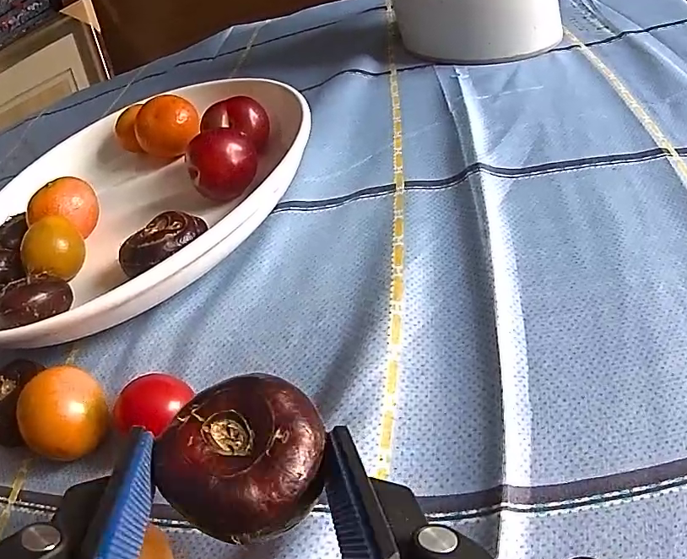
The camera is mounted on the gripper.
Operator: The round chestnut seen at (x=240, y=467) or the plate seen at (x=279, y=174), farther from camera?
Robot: plate
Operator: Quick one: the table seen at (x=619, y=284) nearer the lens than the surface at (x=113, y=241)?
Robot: yes
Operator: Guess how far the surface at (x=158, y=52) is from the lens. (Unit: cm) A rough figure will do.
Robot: 112
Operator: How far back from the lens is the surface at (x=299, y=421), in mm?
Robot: 114
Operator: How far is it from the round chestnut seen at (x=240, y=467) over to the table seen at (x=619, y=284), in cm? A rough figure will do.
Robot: 16
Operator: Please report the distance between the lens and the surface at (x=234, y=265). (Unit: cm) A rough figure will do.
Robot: 25
